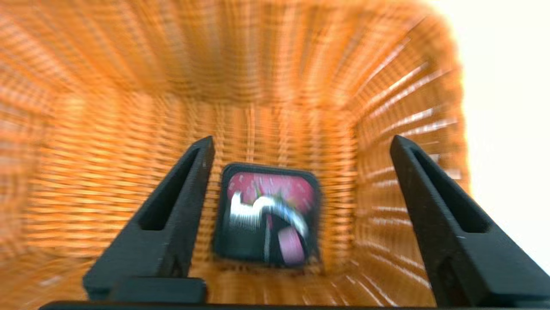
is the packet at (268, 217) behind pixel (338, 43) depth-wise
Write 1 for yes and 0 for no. 0
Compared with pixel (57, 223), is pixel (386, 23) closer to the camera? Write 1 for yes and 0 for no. 1
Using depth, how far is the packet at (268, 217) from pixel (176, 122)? ~5.5 inches
